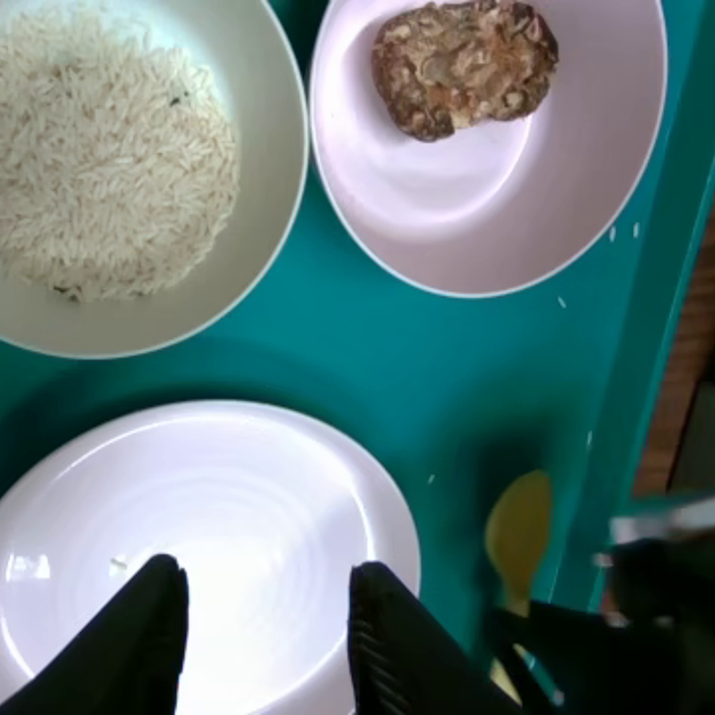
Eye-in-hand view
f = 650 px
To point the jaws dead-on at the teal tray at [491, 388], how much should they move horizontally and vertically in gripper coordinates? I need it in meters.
To line the gripper up with the teal tray at [491, 388] in its own frame, it should move 0.097 m right and 0.062 m down.

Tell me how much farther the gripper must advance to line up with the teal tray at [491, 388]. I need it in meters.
0.176 m forward.

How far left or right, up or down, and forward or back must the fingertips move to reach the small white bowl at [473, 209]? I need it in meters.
It needs 0.078 m right, 0.016 m up and 0.175 m forward.

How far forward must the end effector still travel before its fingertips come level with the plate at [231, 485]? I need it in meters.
0.141 m or so.

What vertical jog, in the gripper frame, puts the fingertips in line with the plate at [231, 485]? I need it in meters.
The up/down offset of the plate at [231, 485] from the tool axis, in the gripper's frame, is 0.088 m down.

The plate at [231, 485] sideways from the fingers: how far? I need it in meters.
Probably 0.015 m left.

